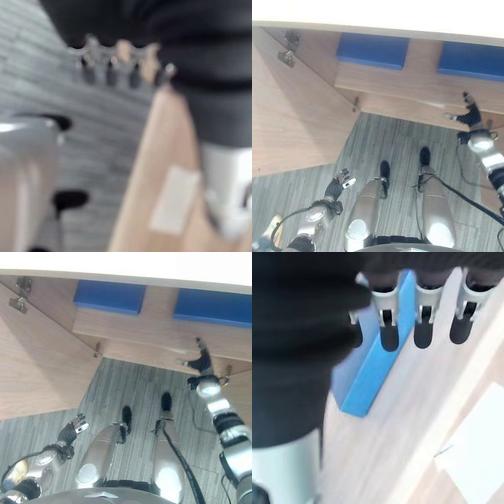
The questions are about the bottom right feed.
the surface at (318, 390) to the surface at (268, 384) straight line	1.2 cm.
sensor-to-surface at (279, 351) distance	5.0 cm.
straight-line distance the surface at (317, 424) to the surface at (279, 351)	2.3 cm.
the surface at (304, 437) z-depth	6.3 cm.
